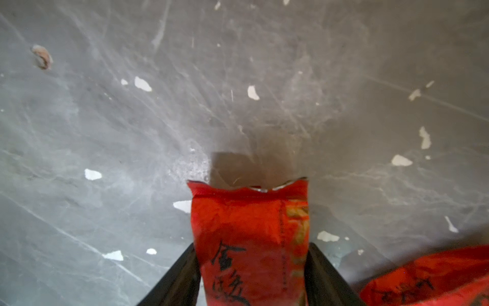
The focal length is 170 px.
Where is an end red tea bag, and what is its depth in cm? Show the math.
Position in the image: (262, 251)
Endpoints: (194, 245), (308, 242)
Span in pixels = √((308 - 194)² + (245 - 242)²) = 114 px
Physical span ≈ 5.1 cm
Depth = focal length · physical span / span in pixels = 170 · 5.1 / 114 = 7.6 cm
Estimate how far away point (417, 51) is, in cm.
7.4
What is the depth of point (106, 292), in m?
0.129
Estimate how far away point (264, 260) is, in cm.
7.5
